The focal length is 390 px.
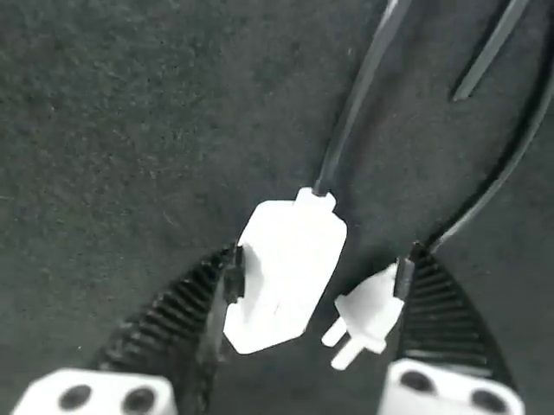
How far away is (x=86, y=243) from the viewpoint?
148mm

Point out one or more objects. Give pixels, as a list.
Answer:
- larger white plug (286,277)

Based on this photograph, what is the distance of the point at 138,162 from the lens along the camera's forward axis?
0.131 metres

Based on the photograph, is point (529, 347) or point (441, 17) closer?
point (441, 17)

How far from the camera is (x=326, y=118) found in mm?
118

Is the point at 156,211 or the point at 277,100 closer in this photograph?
the point at 277,100

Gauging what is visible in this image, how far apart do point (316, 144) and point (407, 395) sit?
73mm

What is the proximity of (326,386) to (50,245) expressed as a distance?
5.13 inches

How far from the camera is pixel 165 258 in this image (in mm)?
145

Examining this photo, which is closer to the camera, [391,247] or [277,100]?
[277,100]

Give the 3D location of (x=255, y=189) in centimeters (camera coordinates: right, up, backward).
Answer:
(-0.5, 0.4, -13.0)

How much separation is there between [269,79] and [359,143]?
1.36 inches

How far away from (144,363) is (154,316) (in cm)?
1.3

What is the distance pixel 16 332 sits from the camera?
168 millimetres

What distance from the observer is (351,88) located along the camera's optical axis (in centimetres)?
11.7

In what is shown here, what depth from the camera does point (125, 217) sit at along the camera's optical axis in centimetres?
14.1

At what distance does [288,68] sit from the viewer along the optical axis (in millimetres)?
112

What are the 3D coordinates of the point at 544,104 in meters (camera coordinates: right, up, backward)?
(0.079, 0.029, -0.115)
